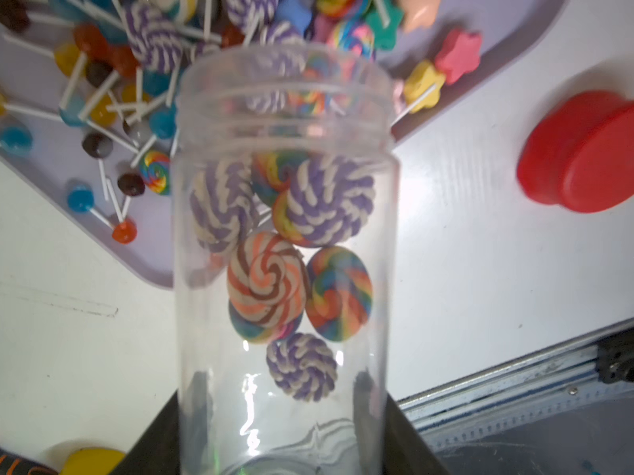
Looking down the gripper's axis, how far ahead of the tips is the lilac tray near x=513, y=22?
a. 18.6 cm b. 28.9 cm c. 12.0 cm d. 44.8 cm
c. 12.0 cm
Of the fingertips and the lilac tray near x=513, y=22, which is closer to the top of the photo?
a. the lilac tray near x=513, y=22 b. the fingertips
a. the lilac tray near x=513, y=22
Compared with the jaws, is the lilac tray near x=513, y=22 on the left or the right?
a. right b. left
a. right
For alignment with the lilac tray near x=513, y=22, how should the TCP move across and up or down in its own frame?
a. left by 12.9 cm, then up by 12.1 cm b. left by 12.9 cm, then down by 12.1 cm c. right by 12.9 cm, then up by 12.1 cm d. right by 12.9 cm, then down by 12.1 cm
c. right by 12.9 cm, then up by 12.1 cm
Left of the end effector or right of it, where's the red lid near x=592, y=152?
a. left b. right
b. right
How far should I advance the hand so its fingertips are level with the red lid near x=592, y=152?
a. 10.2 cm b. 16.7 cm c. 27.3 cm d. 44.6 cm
a. 10.2 cm
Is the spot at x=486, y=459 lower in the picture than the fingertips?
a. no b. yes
b. yes
